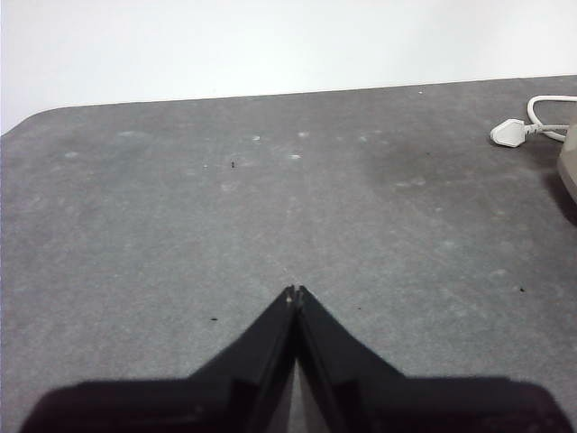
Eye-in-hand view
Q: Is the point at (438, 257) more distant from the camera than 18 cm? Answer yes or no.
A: Yes
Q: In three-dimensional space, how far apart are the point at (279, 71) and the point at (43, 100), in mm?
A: 399 mm
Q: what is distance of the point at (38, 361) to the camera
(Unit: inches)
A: 10.1 in
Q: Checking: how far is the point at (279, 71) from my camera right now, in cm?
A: 70.5 cm
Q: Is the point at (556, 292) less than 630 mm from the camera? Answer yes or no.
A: Yes
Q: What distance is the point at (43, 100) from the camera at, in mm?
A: 692 mm
